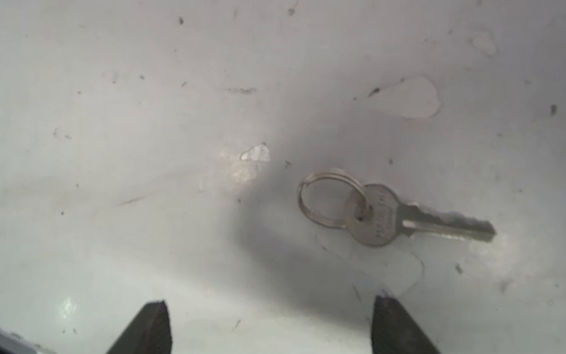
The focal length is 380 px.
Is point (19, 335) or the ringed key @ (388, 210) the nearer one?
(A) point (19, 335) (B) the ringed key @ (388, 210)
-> B
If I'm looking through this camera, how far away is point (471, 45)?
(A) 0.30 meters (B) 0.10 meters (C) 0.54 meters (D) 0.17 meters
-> B
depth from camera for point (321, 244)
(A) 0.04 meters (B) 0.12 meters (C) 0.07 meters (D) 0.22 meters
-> B
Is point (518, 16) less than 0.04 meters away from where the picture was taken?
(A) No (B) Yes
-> A
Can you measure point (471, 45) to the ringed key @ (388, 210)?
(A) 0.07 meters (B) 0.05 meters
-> B
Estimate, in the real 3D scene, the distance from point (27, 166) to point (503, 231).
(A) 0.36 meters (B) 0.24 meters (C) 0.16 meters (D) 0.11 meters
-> C
